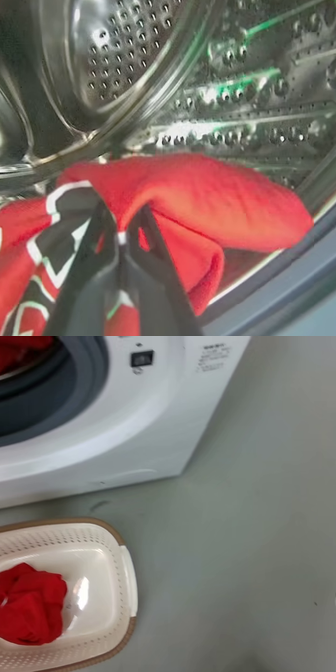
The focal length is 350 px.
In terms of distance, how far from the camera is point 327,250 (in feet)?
0.67

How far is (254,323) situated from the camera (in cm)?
20.7

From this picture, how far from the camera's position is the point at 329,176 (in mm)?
226

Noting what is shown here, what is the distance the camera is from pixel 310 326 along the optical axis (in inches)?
7.51

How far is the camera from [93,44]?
0.39 metres

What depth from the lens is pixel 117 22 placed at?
0.38 meters

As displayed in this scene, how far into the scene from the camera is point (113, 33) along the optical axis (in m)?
0.39
